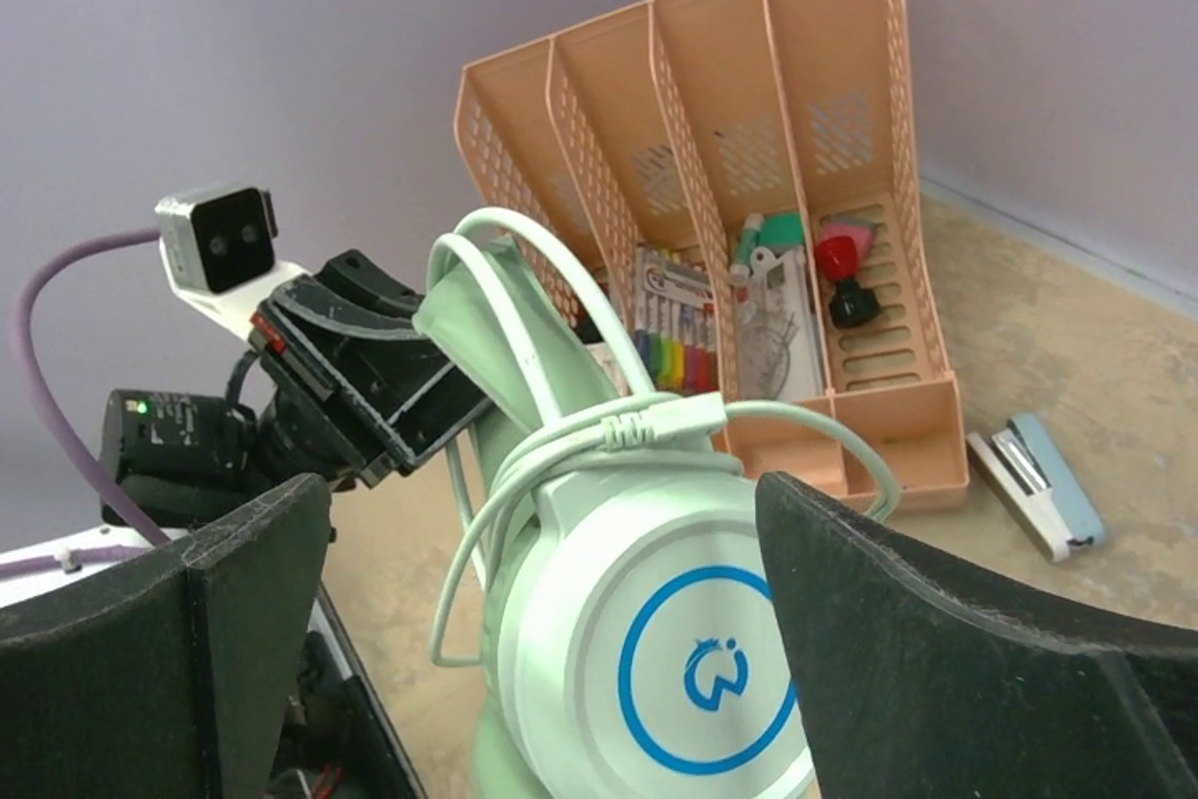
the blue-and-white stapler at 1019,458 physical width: 5 centimetres
